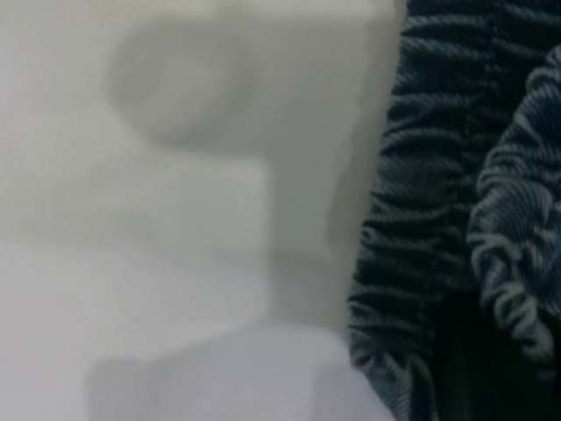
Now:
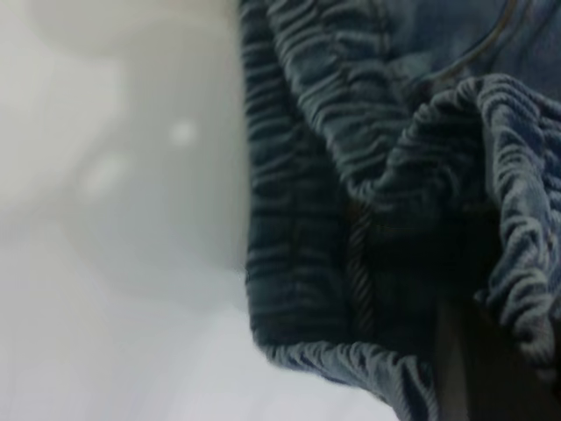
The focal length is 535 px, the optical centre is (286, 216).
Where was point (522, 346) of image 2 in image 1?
on the gripper
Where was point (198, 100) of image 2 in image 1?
out of view
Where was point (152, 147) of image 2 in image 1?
out of view
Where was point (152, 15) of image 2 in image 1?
out of view
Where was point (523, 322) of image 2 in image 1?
on the gripper
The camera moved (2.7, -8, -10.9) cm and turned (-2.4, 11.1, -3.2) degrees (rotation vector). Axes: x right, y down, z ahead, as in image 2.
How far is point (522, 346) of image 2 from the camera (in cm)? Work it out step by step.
Match in image 1: it moves with the camera, so can't triangulate
Depth by eye ≈ 10.4 cm
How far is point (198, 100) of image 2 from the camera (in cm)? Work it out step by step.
Match in image 1: out of view, so can't triangulate
Depth by eye ≈ 21.8 cm
